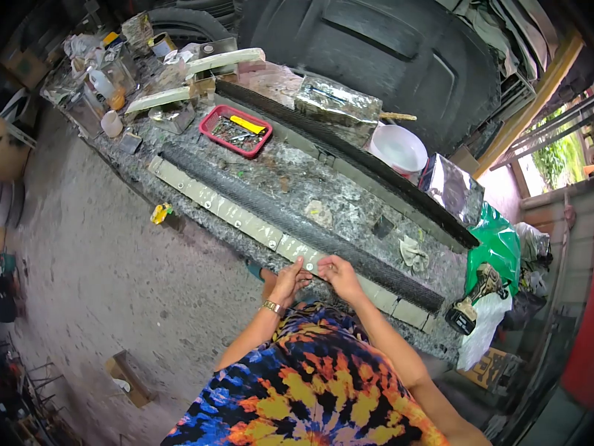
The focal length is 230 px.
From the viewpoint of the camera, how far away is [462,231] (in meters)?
0.570

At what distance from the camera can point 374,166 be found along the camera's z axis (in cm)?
61.1

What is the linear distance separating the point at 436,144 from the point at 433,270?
101.4 cm

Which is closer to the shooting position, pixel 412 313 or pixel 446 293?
pixel 412 313

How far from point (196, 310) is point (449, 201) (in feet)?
4.952

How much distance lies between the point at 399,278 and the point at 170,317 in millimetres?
1450

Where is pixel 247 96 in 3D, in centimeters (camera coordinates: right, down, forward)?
(-16.4, -41.5, 65.0)

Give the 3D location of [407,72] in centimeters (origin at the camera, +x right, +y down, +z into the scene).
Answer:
(66.9, -92.2, 104.2)

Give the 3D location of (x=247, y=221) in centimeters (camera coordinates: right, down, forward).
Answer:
(-13.1, -0.3, 59.3)

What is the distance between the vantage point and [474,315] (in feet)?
1.746

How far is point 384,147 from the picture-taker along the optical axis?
0.642 meters

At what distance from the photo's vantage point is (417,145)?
0.559 m

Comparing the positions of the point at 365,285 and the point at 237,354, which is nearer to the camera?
the point at 237,354

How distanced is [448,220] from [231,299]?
50.23 inches

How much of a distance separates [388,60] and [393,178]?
3.342 feet

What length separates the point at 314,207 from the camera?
0.628 m

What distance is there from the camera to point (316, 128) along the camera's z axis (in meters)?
0.608

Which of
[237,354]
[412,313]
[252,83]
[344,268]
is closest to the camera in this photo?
[237,354]

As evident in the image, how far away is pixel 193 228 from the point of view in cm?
144.9

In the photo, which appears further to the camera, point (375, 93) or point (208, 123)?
point (375, 93)

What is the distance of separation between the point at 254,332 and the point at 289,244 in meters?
0.240

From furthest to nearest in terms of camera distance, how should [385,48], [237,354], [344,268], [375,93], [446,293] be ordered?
[375,93] → [385,48] → [446,293] → [344,268] → [237,354]

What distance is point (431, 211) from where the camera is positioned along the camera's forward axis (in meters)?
0.596
